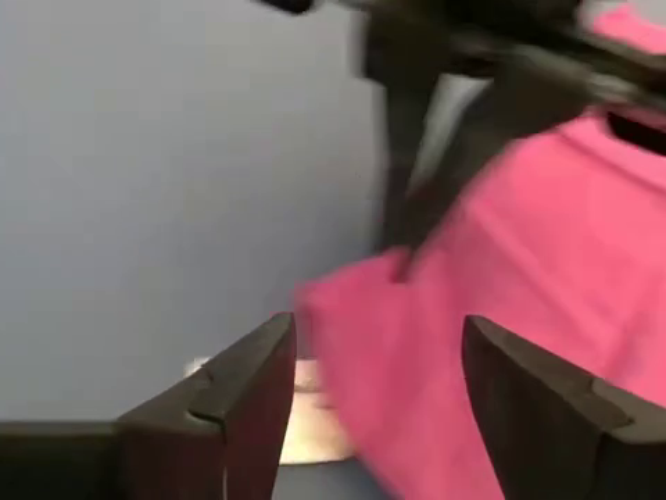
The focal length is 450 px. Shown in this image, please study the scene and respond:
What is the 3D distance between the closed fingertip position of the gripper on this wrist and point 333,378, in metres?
0.058

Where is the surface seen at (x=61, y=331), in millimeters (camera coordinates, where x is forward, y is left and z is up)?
(155, 93, -28)

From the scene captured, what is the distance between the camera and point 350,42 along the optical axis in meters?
0.291

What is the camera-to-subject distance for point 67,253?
0.562 feet

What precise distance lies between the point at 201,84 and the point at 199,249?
107 millimetres

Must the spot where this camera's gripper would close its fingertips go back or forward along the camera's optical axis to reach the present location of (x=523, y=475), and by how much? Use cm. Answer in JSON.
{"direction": "back", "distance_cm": 3.2}

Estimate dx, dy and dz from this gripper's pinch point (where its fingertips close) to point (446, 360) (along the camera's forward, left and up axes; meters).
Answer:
(0.063, -0.031, -0.023)

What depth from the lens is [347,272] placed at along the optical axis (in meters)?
0.185

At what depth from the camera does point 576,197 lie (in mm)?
244

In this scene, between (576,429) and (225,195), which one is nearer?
(576,429)

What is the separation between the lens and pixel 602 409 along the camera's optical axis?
0.062 metres

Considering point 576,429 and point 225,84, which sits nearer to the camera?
point 576,429

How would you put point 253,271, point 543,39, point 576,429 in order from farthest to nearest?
point 253,271 → point 543,39 → point 576,429

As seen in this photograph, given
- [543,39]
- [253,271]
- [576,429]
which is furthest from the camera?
[253,271]

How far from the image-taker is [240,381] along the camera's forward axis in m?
0.069

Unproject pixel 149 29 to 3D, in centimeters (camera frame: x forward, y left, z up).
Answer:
(26.0, 10.6, 12.6)

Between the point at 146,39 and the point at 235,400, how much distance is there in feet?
0.829

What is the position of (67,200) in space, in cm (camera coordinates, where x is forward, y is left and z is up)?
(18.5, 10.8, 2.0)

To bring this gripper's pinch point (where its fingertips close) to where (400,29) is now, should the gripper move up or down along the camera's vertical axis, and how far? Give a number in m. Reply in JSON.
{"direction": "up", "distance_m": 0.081}

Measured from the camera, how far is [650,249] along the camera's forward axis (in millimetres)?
232

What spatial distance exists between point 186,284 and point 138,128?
8.9 cm

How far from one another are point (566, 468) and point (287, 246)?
14.1 cm

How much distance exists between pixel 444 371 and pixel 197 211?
12.0 centimetres

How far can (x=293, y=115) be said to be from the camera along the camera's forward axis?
0.240 metres

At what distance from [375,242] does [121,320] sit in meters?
0.106

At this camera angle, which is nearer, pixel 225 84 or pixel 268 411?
pixel 268 411

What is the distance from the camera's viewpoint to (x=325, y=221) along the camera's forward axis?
0.666 ft
